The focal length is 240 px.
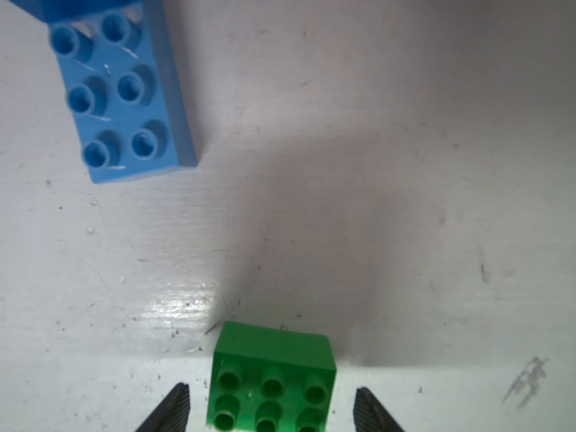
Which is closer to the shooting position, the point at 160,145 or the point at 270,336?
the point at 160,145

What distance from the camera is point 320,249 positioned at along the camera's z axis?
0.11 m

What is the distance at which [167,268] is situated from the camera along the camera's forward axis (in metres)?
0.10

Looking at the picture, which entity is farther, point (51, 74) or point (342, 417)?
point (342, 417)

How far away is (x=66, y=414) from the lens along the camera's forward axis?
0.375 ft

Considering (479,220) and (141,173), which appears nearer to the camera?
(141,173)

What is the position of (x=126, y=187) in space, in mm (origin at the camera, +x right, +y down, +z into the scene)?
(-69, -11, 98)

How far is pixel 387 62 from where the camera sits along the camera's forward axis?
9.7cm

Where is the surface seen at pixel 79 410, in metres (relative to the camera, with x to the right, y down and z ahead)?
(-0.104, 0.090, 0.114)

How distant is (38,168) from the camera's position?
3.73 inches

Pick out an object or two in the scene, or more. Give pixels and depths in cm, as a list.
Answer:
- green studded plastic brick (274, 351): 9.5 cm

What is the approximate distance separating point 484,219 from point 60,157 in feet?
0.59

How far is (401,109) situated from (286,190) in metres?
0.06

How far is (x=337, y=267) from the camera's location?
0.11 meters

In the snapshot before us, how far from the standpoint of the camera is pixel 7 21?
0.284 feet

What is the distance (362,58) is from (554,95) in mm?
77

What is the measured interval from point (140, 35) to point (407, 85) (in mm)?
98

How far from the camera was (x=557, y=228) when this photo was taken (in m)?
0.11
